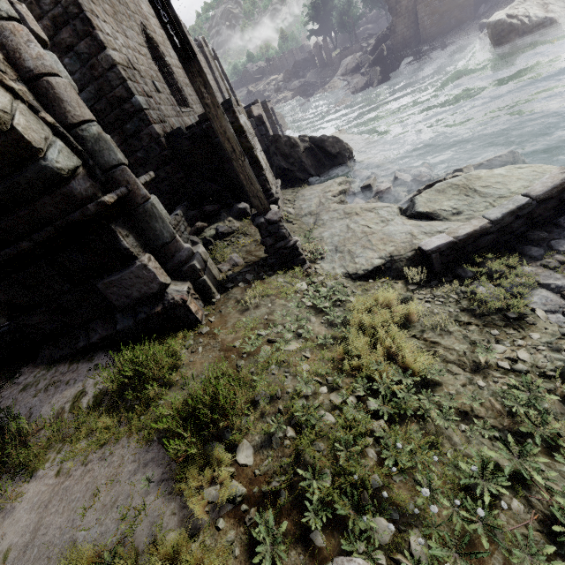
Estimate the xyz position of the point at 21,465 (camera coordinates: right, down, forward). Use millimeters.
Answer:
(-3104, 2180, 3361)

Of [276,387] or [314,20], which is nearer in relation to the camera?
[276,387]

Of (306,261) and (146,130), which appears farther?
(146,130)

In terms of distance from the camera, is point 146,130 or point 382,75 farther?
point 382,75

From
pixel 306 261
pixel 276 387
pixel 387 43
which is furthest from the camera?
pixel 387 43

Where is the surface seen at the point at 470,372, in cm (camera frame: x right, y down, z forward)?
(227, 109, 343)

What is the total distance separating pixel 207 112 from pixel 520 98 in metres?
18.5

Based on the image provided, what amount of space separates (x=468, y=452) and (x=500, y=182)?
6.40 m

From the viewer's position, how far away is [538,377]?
3.20 m

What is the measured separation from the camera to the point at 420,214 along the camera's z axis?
271 inches

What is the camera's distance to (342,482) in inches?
100

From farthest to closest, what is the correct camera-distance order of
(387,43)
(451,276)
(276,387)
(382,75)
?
(387,43), (382,75), (451,276), (276,387)

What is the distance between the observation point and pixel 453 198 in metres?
6.79

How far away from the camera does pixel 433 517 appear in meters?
2.26

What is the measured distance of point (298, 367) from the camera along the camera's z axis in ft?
12.3

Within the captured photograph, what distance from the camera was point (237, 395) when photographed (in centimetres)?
334

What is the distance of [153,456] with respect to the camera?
319 centimetres

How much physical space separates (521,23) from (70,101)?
25.1m

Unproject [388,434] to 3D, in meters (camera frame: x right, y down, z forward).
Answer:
(1.07, 1.53, 2.84)

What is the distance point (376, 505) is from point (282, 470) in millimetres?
895

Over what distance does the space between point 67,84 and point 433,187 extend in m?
7.68

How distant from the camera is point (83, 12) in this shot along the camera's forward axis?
6.61 metres

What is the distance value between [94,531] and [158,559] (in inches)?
31.5
